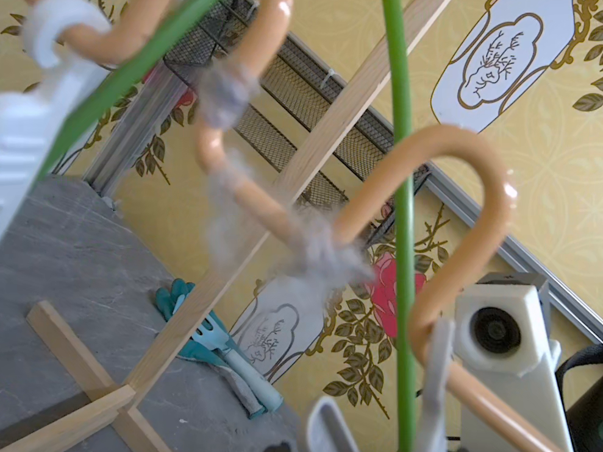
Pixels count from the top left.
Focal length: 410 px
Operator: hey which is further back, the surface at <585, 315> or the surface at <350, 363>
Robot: surface at <350, 363>
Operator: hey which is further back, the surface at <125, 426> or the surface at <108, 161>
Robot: surface at <108, 161>
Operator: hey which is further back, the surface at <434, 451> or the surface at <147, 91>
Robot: surface at <147, 91>
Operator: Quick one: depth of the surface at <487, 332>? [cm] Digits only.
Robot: 14.8
